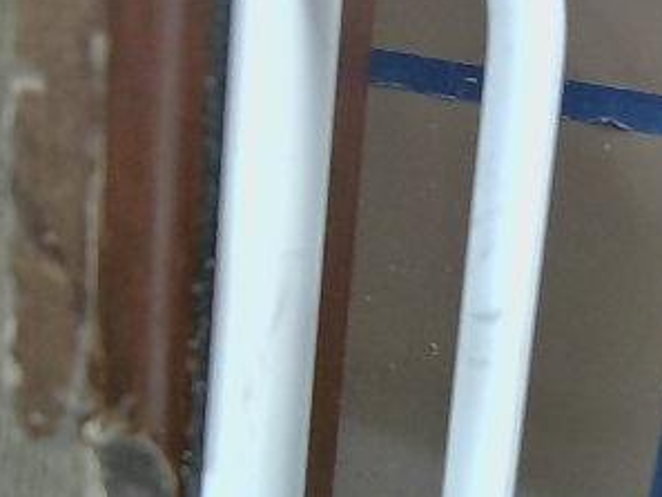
Quick check: how far is the spot at pixel 250,186 from the spot at pixel 462,132? Measure in cm. 14.8 cm
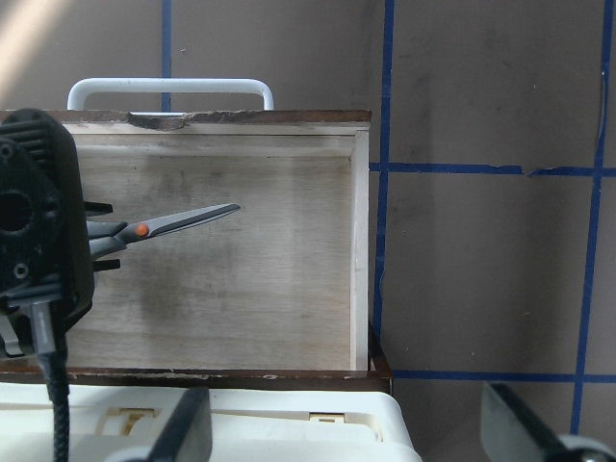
Quick check: how far is the spot at pixel 588,279 from the spot at pixel 213,89? Measure in cm. 44.4 cm
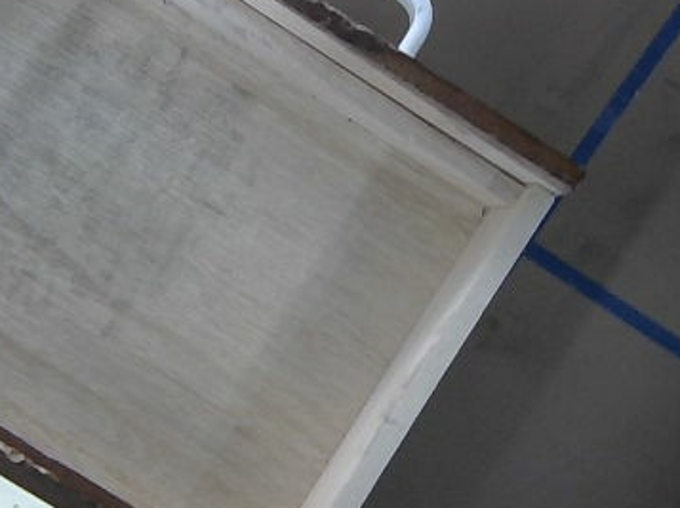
Quick check: how far is the spot at pixel 65,328 from the spot at pixel 98,402? Measure in cm. 3.4 cm
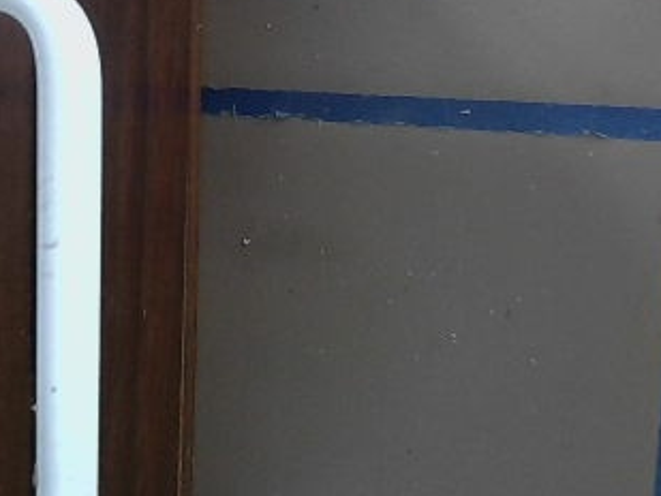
Quick check: how far is the spot at pixel 486,195 from the spot at pixel 508,93? Measure in cm. 3.3 cm
